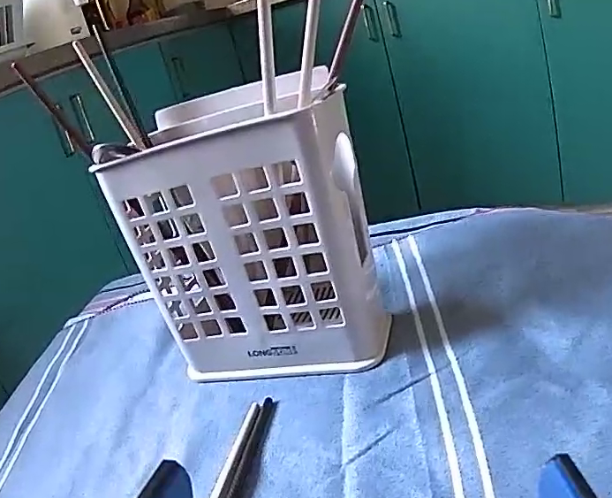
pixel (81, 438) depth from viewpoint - 13.2 inches
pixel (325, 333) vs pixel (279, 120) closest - pixel (279, 120)
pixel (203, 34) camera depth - 53.4 inches
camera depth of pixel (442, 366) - 11.6 inches
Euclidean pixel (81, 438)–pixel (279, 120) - 9.7 inches
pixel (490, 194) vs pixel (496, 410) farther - pixel (490, 194)
